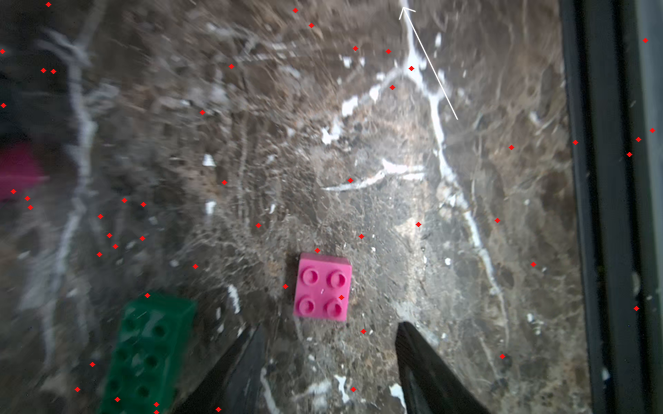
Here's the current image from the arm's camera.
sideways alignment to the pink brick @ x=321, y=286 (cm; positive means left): +0.3
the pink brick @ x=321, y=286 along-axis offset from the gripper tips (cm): 3.9
